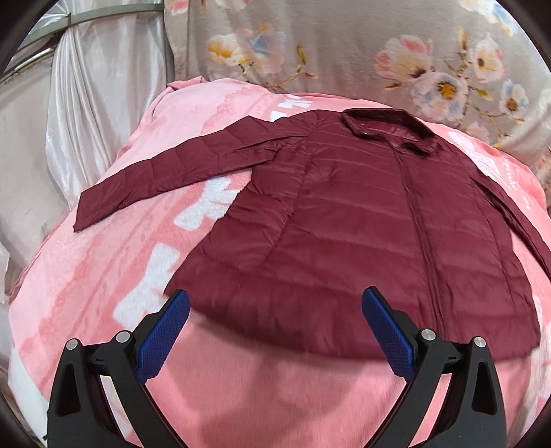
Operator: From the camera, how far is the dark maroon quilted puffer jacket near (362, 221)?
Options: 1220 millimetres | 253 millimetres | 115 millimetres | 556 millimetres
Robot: 253 millimetres
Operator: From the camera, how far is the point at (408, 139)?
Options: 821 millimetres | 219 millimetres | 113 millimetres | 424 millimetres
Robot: 424 millimetres
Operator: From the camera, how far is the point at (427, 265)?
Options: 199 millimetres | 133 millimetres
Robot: 199 millimetres
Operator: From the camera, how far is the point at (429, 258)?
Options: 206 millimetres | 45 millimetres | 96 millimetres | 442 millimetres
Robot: 206 millimetres
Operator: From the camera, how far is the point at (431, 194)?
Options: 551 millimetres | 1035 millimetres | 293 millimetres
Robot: 293 millimetres
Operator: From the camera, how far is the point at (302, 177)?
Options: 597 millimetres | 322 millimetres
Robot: 322 millimetres
